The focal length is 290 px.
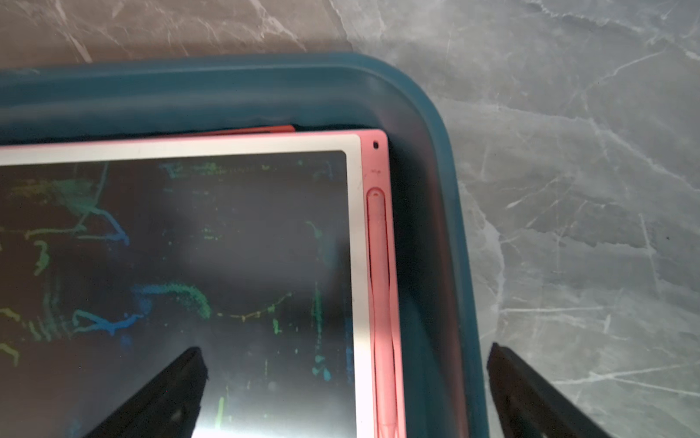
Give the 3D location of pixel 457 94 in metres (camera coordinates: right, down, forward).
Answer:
(0.077, -0.084, 0.205)

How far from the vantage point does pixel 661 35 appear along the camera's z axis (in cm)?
20.8

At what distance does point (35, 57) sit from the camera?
0.213 meters

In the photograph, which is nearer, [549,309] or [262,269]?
[262,269]

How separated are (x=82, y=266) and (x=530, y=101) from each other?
0.974ft

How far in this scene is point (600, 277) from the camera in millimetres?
189

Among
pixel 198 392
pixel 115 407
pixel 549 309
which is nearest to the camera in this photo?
pixel 198 392

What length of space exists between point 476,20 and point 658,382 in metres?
0.248

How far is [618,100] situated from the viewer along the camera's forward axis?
0.665ft

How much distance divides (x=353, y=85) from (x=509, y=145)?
0.123 m

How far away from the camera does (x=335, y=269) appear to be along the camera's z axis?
15.9 centimetres

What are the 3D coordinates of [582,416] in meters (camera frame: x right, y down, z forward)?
(0.052, 0.041, 0.069)

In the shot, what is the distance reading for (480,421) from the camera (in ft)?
0.376

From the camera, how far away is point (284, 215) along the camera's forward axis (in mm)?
162

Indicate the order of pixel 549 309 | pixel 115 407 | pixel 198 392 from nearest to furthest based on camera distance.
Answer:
pixel 198 392, pixel 115 407, pixel 549 309

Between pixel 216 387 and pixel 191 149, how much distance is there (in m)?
0.120

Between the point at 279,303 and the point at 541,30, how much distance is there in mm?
255

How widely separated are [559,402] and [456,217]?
0.066 metres

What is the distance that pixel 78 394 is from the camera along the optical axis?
152mm

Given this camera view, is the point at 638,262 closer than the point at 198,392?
No

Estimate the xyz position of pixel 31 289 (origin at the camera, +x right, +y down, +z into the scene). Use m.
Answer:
(-0.173, 0.035, 0.159)

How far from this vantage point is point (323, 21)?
213 mm
